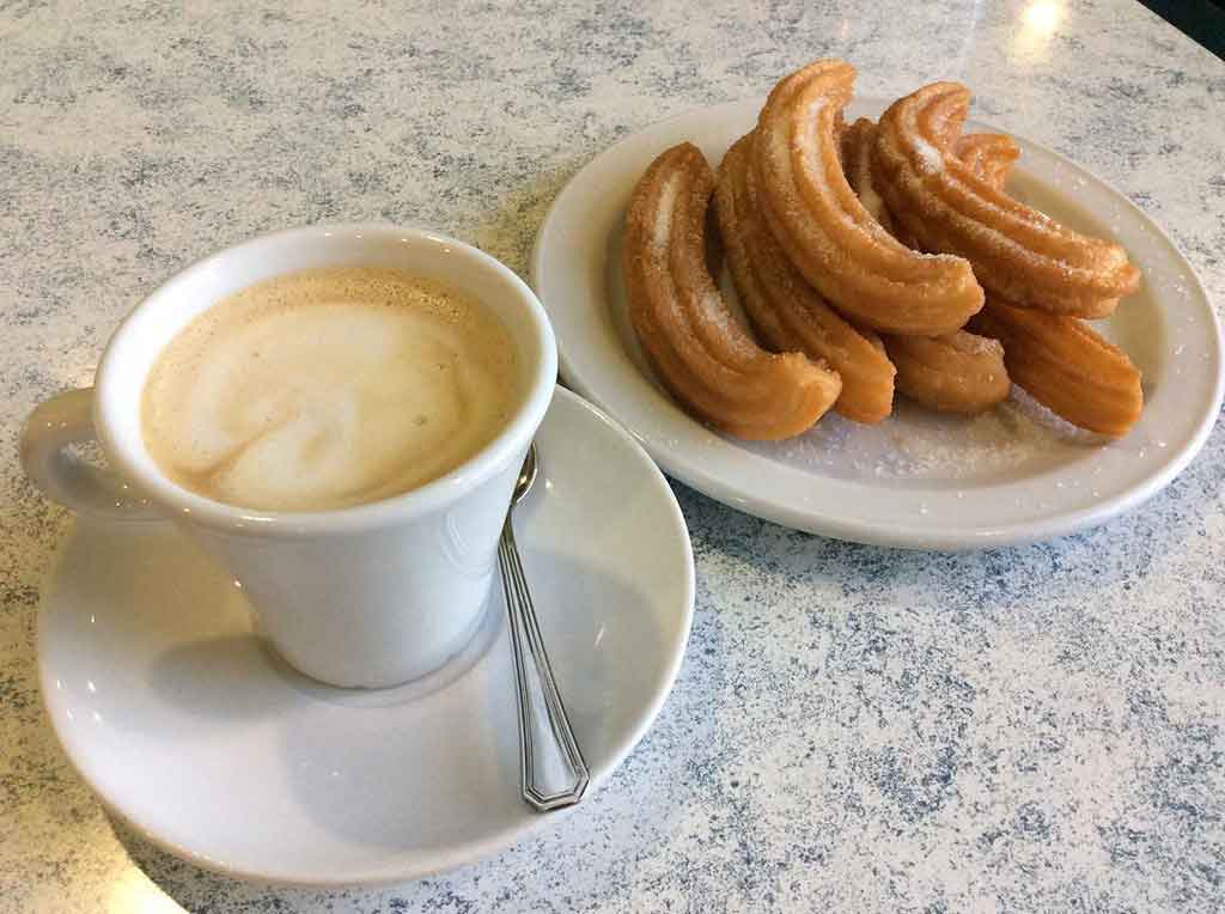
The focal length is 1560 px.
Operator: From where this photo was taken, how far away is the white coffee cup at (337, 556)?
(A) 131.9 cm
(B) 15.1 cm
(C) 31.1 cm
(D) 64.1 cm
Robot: C
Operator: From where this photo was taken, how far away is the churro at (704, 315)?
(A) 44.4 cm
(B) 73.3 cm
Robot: A
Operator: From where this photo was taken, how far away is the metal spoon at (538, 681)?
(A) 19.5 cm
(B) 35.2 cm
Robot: B
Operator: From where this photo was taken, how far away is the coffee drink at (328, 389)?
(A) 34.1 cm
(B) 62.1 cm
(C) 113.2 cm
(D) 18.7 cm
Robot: A
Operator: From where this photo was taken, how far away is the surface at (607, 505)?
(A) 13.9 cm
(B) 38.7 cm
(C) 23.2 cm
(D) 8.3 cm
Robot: B
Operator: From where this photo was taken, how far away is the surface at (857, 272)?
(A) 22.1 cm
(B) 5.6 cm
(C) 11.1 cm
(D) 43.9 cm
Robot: D
